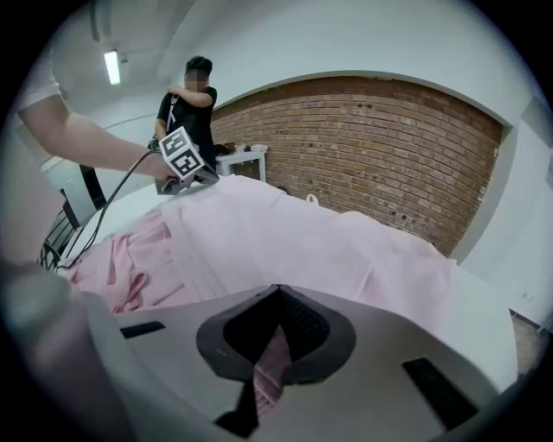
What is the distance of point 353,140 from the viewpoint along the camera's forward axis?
2.748ft

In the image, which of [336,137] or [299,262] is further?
[336,137]

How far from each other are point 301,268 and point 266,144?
155.0 cm

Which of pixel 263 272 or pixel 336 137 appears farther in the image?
pixel 336 137

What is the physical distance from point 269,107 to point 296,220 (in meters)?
1.508

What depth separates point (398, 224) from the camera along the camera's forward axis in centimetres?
88.7

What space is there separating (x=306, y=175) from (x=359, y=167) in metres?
0.506

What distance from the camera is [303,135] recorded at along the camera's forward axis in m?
1.065

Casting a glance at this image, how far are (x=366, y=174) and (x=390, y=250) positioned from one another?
1031 millimetres

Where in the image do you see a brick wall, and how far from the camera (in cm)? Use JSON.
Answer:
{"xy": [371, 139], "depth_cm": 75.6}

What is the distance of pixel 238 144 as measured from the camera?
1556 mm

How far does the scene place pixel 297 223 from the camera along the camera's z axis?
200 mm

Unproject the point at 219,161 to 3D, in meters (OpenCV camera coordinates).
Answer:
(-0.553, -0.570, 1.062)

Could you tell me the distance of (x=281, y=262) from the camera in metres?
0.154

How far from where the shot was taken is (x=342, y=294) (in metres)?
0.124

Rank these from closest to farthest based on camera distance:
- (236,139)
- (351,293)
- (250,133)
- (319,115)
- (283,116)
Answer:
(351,293)
(319,115)
(283,116)
(250,133)
(236,139)

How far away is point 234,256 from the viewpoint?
158 millimetres

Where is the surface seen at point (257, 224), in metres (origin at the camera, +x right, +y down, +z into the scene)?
(-0.036, 0.002, 0.206)

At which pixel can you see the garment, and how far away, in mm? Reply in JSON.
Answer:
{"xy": [302, 242], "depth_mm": 172}
